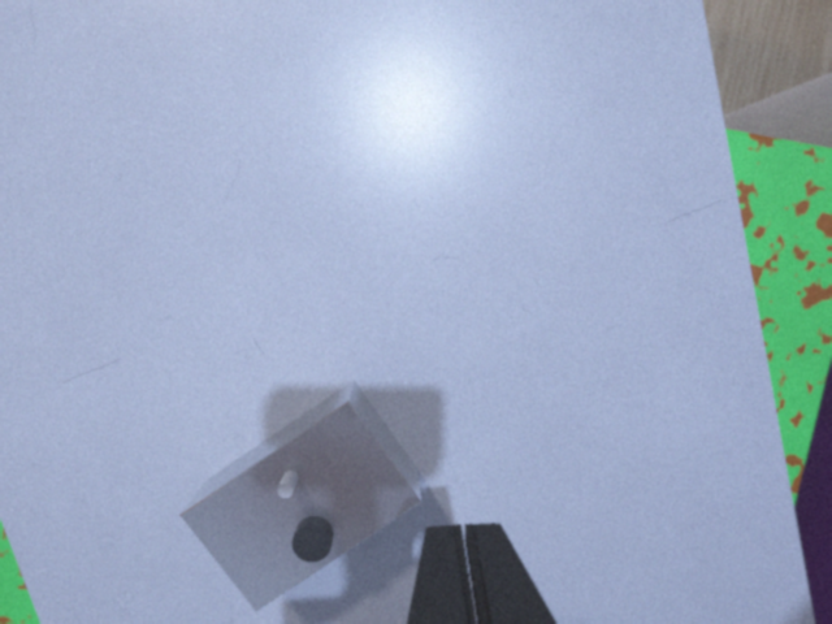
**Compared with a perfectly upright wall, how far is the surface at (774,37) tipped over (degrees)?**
~90 deg

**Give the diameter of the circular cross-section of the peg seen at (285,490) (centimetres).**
~0.5 cm

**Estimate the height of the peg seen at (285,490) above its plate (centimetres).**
~1.0 cm

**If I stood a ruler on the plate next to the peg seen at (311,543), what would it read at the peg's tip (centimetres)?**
~0.6 cm

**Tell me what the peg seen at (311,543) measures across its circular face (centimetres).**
~1.3 cm

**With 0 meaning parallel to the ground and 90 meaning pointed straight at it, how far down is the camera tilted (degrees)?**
~83 deg

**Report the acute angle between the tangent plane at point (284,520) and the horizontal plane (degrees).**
~0 deg

